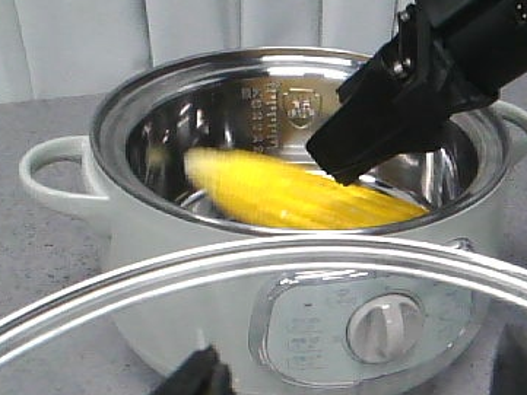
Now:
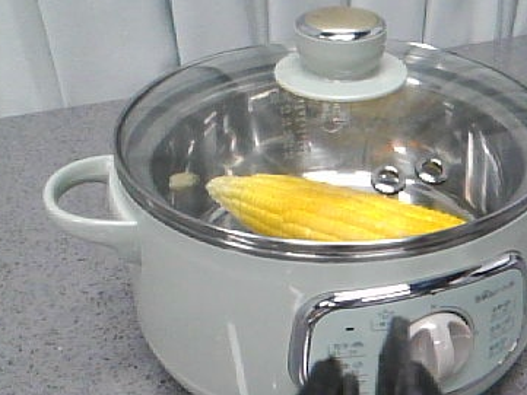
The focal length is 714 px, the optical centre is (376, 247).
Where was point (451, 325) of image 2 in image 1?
[403, 306]
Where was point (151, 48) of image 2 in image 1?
[123, 45]
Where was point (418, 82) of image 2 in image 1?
hidden
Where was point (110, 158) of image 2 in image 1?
[85, 138]
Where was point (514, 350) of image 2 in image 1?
[463, 335]
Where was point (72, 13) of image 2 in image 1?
[47, 8]
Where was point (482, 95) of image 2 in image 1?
hidden
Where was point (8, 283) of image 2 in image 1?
out of view
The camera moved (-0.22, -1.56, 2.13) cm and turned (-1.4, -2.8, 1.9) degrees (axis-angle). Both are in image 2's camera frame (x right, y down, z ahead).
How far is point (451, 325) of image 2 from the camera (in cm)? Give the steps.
Same point in image 1: (403, 306)
Lens distortion: small
Without the rotation = (403, 306) rotated by (1.4, 2.8, -1.9) degrees = (440, 287)
Disparity in y = 287 - 325 = -38 px
Pixels from centre = 287 - 247 = 40 px
Depth = (focal length × move down - pixels from centre × move ahead) / disparity = (714 × (-1.56) - 40 × 2.13) / (-38) = (-1113.84 - 85.2) / (-38) = -1199.04 / (-38) = 31.6 cm
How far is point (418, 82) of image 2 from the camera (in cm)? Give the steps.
Same point in image 1: hidden, so can't triangulate
Depth ≈ 46.6 cm
